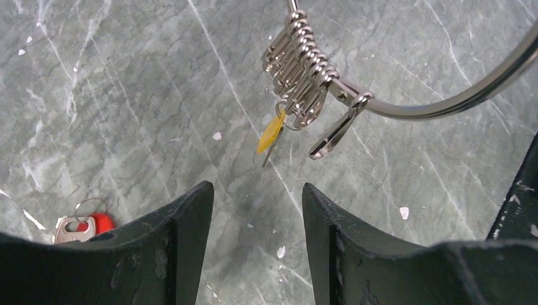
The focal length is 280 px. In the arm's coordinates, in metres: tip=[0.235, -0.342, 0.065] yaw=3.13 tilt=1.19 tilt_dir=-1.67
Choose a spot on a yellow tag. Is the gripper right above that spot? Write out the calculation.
Yellow tag: pixel (277, 122)
Spot straight below the gripper: (244, 198)
Error right in the image ≈ 0.020 m
Error up in the image ≈ 0.055 m
Image right, in the arm's axes = (cos(yaw), sin(yaw)) = (cos(3.13), sin(3.13)) = (-1.000, 0.012)
Image up, in the arm's axes = (-sin(yaw), cos(yaw)) = (-0.012, -1.000)
Move = error right × image right + error up × image up = 0.020 × (-1.000, 0.012) + 0.055 × (-0.012, -1.000) = (-0.021, -0.055) m
Goal = tip + move = (0.235, -0.342) + (-0.021, -0.055) = (0.214, -0.397) m
Length of the move = √((-0.021)² + (-0.055)²) = 0.059 m
Lined up (within 0.02 m)? 0.059 ≥ 0.02, so no
